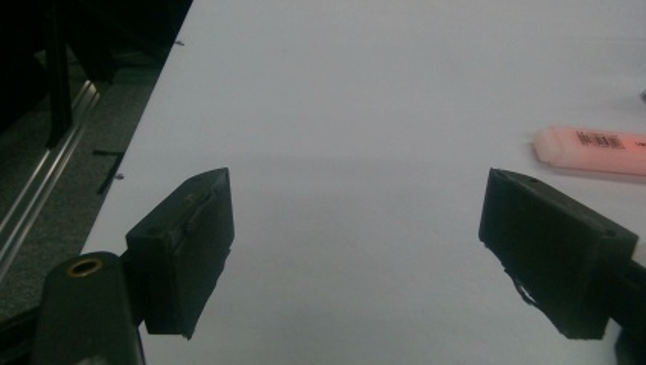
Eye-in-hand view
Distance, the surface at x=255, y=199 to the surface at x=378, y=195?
Just about 62 mm.
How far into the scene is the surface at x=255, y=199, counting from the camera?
Approximately 164 mm.
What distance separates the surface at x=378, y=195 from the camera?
Around 170 mm.
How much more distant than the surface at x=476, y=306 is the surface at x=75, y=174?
Around 810 mm, I think.
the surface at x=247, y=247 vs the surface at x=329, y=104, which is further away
The more distant is the surface at x=329, y=104.
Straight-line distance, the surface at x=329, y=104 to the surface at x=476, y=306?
I'd say 139 mm.
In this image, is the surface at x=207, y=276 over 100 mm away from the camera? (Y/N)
N
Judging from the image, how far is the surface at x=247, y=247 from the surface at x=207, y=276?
That's roughly 68 mm.
